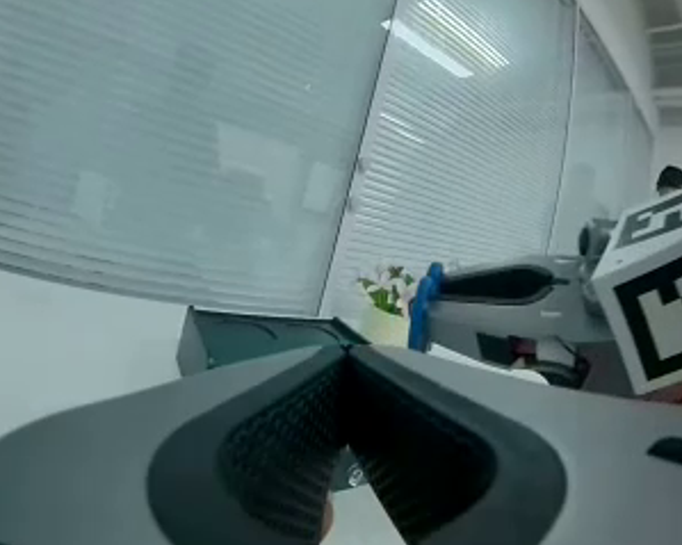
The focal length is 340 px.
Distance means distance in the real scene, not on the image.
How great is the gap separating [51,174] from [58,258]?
151mm

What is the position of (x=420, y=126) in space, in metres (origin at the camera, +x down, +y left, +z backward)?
(-0.392, -0.220, -0.860)

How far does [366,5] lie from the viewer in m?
0.664

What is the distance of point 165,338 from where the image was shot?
1.759 ft

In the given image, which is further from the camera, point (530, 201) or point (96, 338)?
point (530, 201)

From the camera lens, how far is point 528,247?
1329 mm

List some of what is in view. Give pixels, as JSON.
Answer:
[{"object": "scissors", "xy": [418, 304]}]

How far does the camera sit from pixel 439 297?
0.231 meters

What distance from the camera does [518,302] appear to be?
19.0cm

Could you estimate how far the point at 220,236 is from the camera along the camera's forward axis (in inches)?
26.75

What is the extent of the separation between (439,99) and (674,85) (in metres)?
3.587

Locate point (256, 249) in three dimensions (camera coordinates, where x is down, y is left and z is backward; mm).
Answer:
(-45, 179, -728)

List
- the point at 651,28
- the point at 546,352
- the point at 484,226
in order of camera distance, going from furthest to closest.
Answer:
1. the point at 651,28
2. the point at 484,226
3. the point at 546,352

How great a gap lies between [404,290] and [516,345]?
527mm

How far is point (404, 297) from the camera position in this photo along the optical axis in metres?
0.714

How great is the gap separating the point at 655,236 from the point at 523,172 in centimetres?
126.4

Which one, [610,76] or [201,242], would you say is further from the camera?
[610,76]

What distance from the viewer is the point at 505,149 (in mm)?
1093
